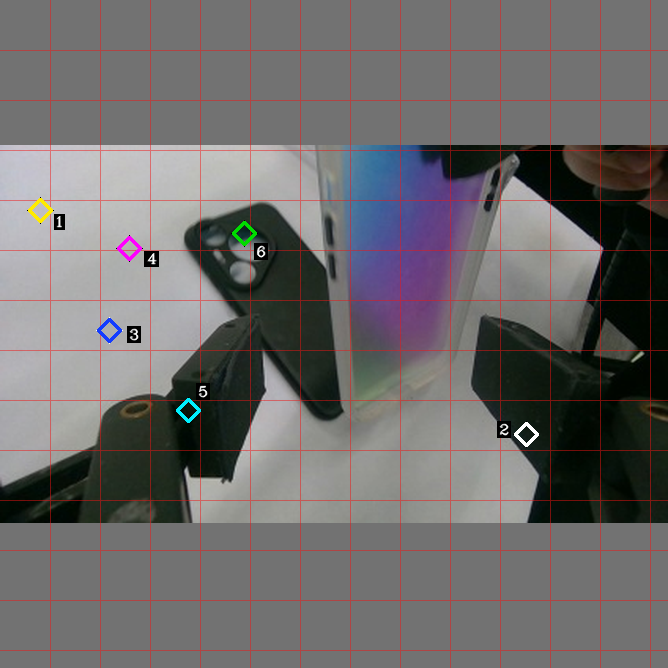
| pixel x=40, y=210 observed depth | 216 mm. |
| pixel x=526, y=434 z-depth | 84 mm. |
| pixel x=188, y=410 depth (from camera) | 68 mm. |
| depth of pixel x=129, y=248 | 225 mm. |
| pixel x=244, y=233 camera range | 254 mm. |
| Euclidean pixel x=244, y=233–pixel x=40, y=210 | 127 mm. |
